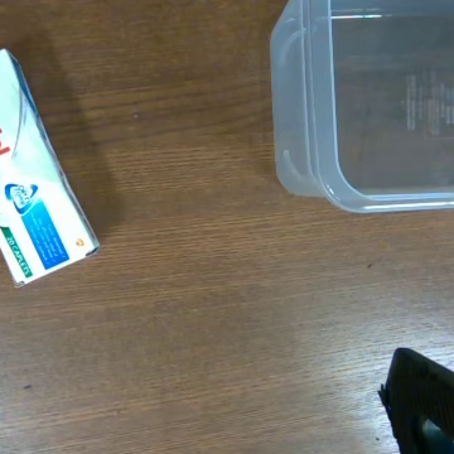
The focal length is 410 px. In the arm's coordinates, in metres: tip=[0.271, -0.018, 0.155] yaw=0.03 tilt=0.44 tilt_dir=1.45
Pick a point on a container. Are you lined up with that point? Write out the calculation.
Container: pixel (433, 93)
Going straight down, the gripper lands at: (172, 274)
Error right in the picture ≈ 0.174 m
Error up in the picture ≈ 0.122 m
Picture right, in the arm's axes = (cos(yaw), sin(yaw)) = (cos(0.03), sin(0.03)) = (1.000, 0.030)
Picture up, in the arm's axes = (-sin(yaw), cos(yaw)) = (-0.030, 1.000)
Move = error right × picture right + error up × picture up = 0.174 × (1.000, 0.030) + 0.122 × (-0.030, 1.000) = (0.170, 0.127) m
Target = tip + move = (0.271, -0.018) + (0.170, 0.127) = (0.441, 0.109) m
Length of the move = √(0.170² + 0.127²) = 0.212 m
Lined up (within 0.02 m)? 0.212 ≥ 0.02, so no
